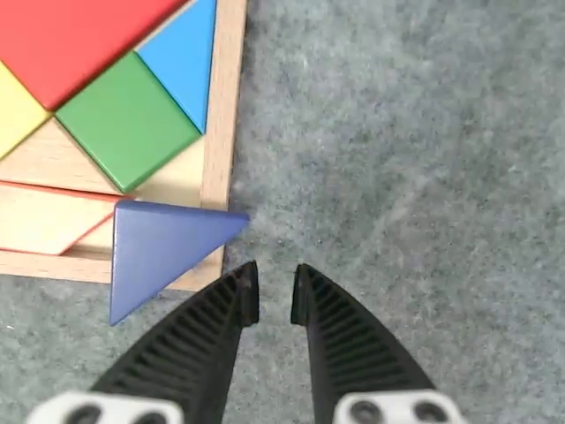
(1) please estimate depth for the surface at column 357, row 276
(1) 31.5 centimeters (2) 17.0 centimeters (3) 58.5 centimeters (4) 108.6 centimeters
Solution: (2) 17.0 centimeters
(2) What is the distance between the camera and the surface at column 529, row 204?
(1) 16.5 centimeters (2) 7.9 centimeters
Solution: (1) 16.5 centimeters
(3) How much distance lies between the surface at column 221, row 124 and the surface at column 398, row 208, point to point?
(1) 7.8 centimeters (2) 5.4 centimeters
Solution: (1) 7.8 centimeters
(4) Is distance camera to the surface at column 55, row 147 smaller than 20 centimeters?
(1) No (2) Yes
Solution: (2) Yes
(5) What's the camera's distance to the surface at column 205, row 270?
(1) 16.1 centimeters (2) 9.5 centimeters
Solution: (1) 16.1 centimeters
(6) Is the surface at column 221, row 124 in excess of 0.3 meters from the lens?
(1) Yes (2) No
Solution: (2) No
